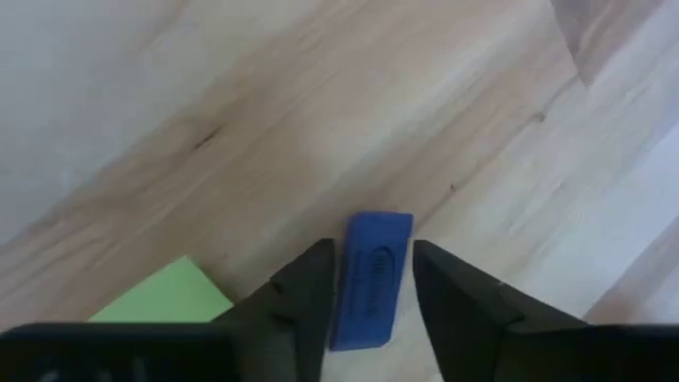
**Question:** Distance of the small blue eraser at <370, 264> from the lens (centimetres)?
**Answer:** 10.1 centimetres

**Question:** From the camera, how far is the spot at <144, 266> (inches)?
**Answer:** 3.5 inches

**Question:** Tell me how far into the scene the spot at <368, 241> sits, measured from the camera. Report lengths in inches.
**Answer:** 3.9 inches

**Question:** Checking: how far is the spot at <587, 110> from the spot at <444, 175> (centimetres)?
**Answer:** 6.6 centimetres

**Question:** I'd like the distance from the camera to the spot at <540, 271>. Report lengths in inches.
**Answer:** 5.4 inches

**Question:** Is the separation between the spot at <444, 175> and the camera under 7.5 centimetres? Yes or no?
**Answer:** no

